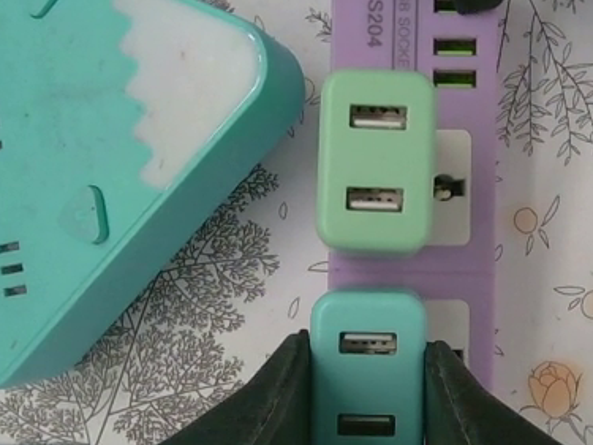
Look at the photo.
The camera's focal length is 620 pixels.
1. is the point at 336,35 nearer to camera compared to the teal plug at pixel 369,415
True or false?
False.
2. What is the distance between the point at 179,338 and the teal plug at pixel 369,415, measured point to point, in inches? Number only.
4.0
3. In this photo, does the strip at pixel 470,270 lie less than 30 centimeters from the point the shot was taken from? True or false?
True.
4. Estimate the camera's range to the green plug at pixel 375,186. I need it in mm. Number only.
135
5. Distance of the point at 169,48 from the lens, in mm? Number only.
174
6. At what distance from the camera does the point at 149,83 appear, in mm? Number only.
176
